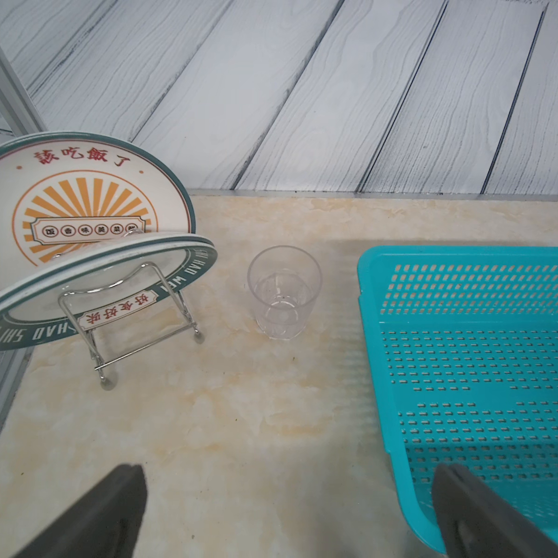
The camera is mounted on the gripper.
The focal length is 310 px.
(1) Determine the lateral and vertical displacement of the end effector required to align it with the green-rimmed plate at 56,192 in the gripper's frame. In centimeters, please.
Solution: 19.3cm to the left, then 3.9cm up.
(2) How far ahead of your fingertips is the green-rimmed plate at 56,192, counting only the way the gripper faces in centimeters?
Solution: 21.6cm.
